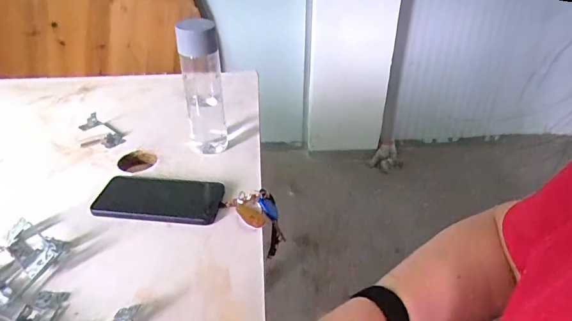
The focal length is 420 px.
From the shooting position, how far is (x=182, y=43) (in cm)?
57.0

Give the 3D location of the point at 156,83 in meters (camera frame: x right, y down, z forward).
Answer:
(-0.251, -0.149, 0.805)

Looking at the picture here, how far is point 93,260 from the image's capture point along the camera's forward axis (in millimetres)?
478

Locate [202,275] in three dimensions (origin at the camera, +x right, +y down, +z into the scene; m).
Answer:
(-0.091, 0.125, 0.453)

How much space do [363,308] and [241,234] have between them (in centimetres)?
21.0

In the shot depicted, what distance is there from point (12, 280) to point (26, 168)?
229mm

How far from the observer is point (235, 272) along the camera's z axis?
45.4 centimetres

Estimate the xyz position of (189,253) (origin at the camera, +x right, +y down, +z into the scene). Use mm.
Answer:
(-112, 108, 483)

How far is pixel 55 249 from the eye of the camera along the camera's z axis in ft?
1.59

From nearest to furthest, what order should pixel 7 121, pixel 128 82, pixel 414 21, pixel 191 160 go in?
1. pixel 191 160
2. pixel 7 121
3. pixel 128 82
4. pixel 414 21

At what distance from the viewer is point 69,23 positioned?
1425 millimetres

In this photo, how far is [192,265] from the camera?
18.37 inches

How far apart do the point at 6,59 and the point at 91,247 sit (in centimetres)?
118.0

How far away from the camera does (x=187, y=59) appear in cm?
58.6

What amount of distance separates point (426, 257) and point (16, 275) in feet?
1.44

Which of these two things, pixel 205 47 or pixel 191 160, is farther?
pixel 191 160

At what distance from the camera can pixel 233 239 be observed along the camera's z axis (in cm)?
50.2

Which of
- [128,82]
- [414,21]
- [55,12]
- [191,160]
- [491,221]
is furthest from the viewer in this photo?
[55,12]

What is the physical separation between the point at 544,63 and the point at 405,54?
96.9cm

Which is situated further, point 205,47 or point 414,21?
point 414,21

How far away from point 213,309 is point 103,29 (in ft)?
4.48

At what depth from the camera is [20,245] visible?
0.50m

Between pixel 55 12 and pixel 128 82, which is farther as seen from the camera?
pixel 55 12
